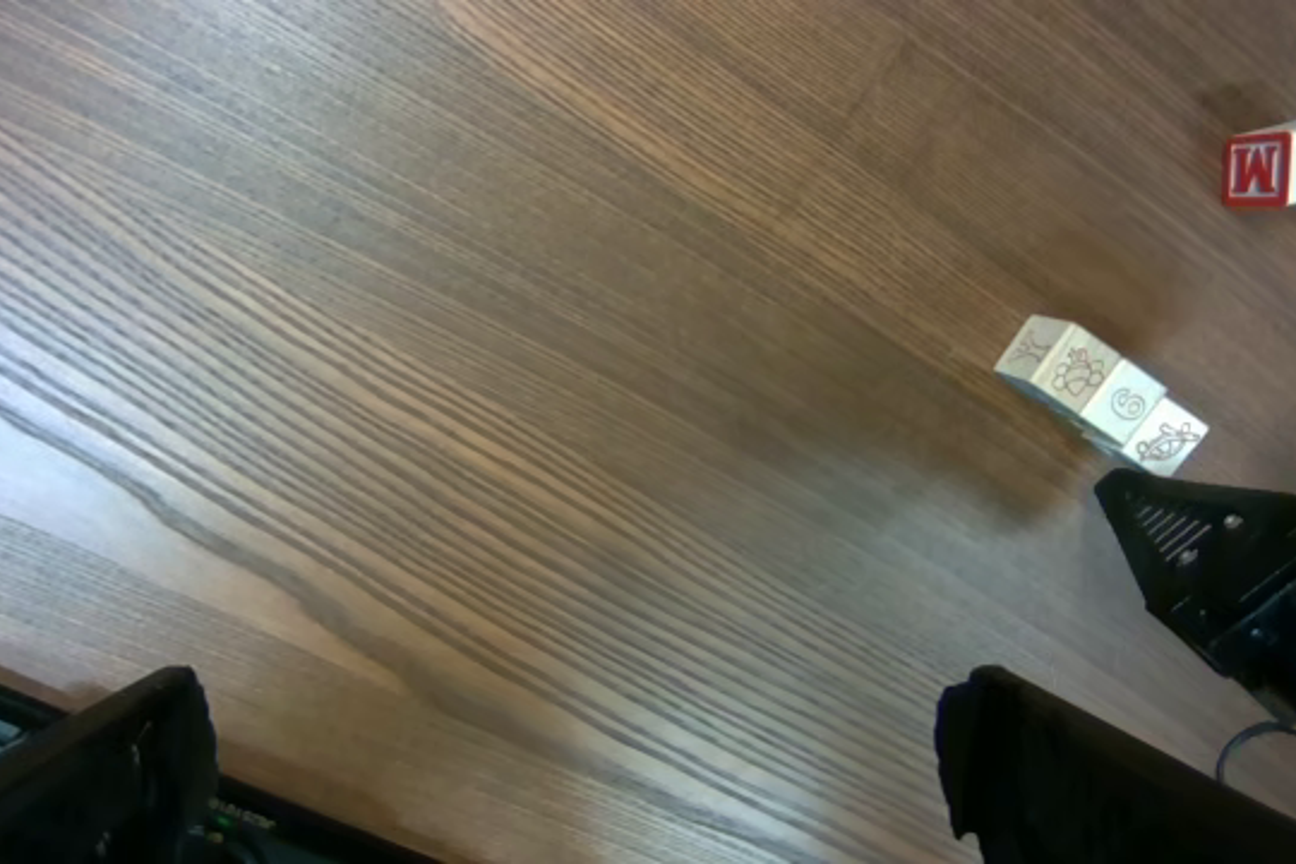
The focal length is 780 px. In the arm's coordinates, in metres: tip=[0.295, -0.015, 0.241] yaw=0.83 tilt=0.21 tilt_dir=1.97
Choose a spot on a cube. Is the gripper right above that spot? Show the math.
Cube: pixel (1285, 159)
Going straight down, the gripper lands at: (535, 361)
Error right in the image ≈ 0.310 m
Error up in the image ≈ 0.087 m
Image right, in the arm's axes = (cos(yaw), sin(yaw)) = (cos(0.83), sin(0.83)) = (0.675, 0.738)
Image up, in the arm's axes = (-sin(yaw), cos(yaw)) = (-0.738, 0.675)
Move = error right × image right + error up × image up = 0.310 × (0.675, 0.738) + 0.087 × (-0.738, 0.675) = (0.145, 0.288) m
Target = tip + move = (0.295, -0.015) + (0.145, 0.288) = (0.440, 0.273) m
Length of the move = √(0.145² + 0.288²) = 0.322 m
Lined up (within 0.02 m)? 0.322 ≥ 0.02, so no
